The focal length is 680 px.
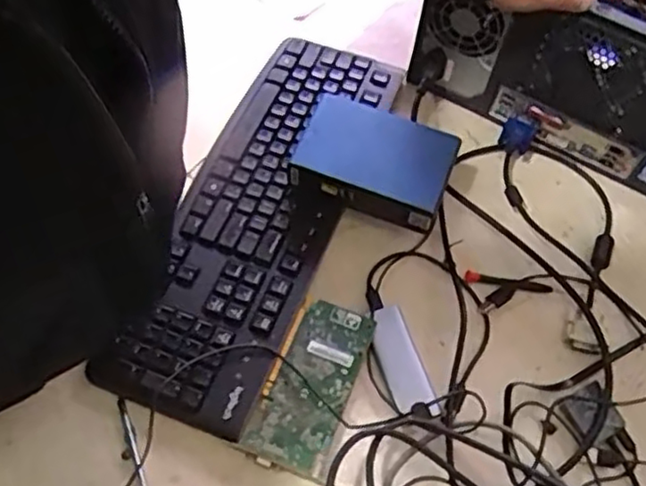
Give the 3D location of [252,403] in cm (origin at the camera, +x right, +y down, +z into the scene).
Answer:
(-5.7, 13.0, 55.5)

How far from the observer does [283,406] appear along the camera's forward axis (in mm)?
557

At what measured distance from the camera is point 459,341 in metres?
0.60

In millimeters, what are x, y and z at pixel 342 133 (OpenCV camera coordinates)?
(18, -104, 651)

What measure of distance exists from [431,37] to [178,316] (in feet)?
1.18

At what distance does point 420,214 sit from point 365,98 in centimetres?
16.1

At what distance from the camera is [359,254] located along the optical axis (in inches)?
25.37

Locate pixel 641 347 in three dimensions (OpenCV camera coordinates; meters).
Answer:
(0.284, 0.093, 0.610)

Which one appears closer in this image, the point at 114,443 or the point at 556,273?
the point at 114,443

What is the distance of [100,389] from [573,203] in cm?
47.4

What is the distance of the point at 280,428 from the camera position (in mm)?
547

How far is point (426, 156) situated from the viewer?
0.63 m

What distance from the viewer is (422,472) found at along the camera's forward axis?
56.6 centimetres

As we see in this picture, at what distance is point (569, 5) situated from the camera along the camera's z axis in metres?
0.55

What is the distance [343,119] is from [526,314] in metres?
0.25

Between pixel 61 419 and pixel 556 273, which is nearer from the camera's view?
pixel 61 419

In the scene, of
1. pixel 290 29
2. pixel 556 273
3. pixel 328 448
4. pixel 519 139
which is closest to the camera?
pixel 328 448

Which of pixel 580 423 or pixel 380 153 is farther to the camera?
pixel 380 153

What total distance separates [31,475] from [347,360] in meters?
0.26

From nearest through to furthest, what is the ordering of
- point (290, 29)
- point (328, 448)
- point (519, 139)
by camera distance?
point (328, 448), point (519, 139), point (290, 29)

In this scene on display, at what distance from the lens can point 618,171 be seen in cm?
68.5

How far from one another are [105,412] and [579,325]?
0.41 metres

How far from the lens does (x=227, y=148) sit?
66.7cm
